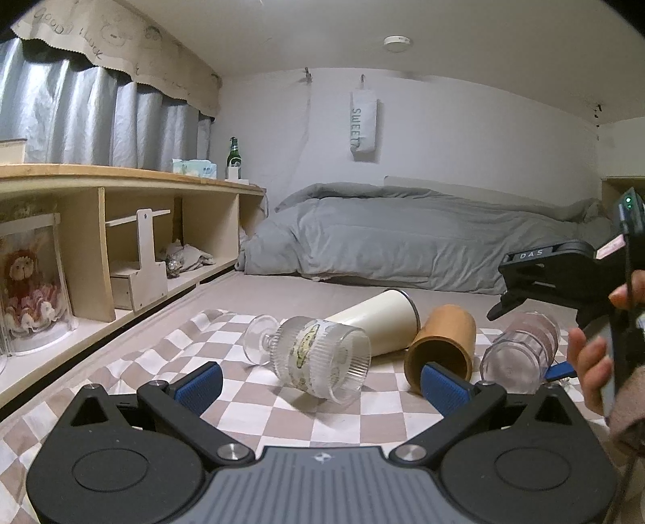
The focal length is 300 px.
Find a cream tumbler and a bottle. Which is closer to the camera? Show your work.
Cream tumbler: pixel (379, 323), depth: about 34.2 cm
Bottle: pixel (233, 153), depth: about 128.7 cm
Comparison: 34.2 < 128.7
Closer to the camera: cream tumbler
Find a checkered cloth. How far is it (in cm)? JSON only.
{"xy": [258, 407], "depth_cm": 26.5}
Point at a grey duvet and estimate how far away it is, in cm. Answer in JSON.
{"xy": [403, 234], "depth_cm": 102.3}
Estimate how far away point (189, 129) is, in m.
1.105
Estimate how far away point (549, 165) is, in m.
1.177
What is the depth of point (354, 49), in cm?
98.2
